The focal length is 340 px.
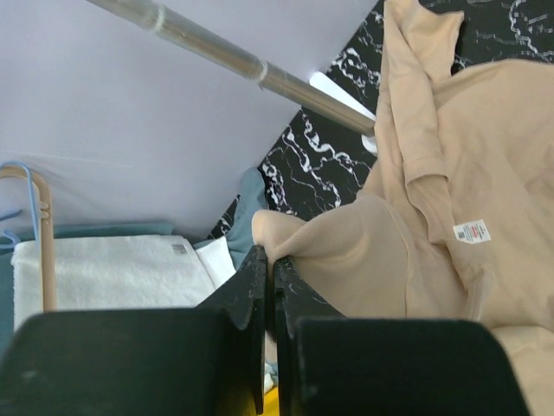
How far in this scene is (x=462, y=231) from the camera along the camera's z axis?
0.385m

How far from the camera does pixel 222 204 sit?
0.712 metres

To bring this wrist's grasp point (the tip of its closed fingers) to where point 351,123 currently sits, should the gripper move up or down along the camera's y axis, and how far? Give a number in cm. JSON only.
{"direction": "up", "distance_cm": 12.9}

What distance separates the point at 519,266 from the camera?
0.351 meters

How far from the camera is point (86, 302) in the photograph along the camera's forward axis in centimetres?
49.0

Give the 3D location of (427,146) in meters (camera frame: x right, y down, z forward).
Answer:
(0.183, -0.079, 0.412)

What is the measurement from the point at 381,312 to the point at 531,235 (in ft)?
0.899

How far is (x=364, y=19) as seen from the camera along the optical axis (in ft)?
1.846

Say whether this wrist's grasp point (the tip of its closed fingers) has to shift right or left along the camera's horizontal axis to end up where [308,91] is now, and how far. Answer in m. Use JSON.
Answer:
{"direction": "right", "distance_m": 0.034}

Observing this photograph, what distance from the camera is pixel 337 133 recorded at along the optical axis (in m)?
0.565

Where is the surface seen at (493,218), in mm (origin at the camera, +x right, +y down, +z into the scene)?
(242, 8, 375)

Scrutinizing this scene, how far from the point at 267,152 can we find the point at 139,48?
30.4 centimetres

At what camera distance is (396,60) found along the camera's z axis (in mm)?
465

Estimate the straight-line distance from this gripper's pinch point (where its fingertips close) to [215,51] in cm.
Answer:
20.8

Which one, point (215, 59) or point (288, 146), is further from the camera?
point (288, 146)

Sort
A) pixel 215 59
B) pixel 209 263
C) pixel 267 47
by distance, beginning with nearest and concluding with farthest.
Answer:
pixel 215 59 → pixel 267 47 → pixel 209 263

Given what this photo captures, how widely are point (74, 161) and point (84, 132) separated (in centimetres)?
5.1

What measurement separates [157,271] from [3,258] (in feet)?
0.710

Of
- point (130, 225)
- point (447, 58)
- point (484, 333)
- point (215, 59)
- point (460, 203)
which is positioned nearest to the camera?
point (484, 333)

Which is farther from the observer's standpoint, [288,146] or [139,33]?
[288,146]

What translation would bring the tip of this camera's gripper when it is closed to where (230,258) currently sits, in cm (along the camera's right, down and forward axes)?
(-8.8, 7.0, 49.0)

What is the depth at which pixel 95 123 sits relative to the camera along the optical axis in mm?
463

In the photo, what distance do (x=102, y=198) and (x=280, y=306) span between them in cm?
55.2

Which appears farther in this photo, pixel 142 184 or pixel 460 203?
pixel 142 184

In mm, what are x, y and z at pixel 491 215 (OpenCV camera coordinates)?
(240, 5, 376)

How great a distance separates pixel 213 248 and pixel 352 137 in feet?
1.098

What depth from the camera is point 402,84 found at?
0.452m
